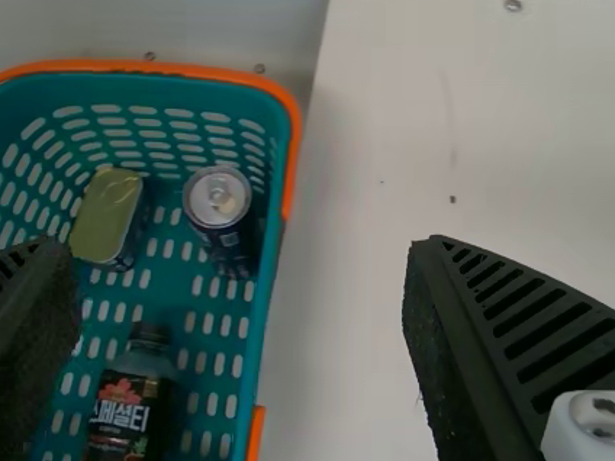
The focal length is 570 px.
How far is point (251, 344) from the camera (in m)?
0.353
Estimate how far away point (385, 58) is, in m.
0.505
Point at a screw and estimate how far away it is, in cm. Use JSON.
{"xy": [602, 416], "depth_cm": 6.5}
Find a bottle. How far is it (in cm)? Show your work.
Location: (128, 421)
Edges: (91, 415), (165, 429)
Apparent size = sqrt((165 - 91)^2 + (429 - 415)^2) = 75 px
Physical size ≈ 6.3 cm
Distance = focal length * physical size / apparent size = 570 * 6.3 / 75 = 47.9 cm
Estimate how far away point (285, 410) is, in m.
0.396
